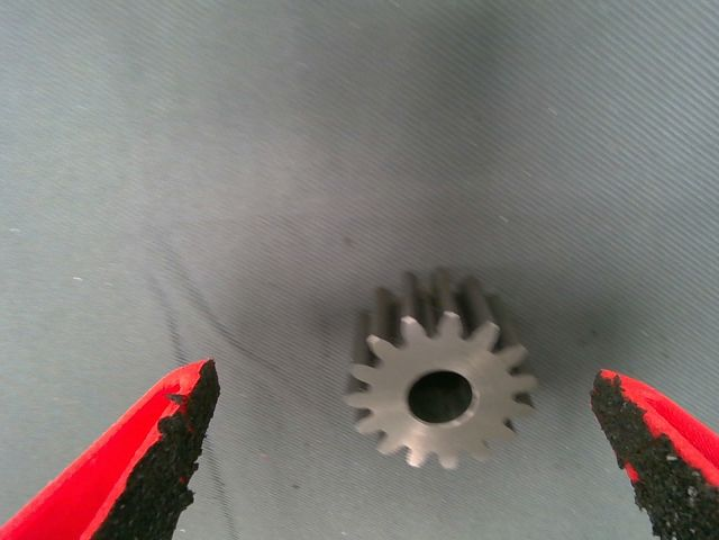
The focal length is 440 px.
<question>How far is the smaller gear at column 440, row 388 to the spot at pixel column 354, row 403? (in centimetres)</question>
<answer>2.2 cm</answer>
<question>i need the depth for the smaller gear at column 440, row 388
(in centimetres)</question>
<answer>10.7 cm</answer>
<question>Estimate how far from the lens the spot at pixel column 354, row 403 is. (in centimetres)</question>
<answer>10.1 cm</answer>
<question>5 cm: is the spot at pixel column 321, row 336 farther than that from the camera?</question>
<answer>yes</answer>
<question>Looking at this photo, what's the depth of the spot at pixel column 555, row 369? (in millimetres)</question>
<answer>125 mm</answer>
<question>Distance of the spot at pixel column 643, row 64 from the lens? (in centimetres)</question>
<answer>9.4 cm</answer>
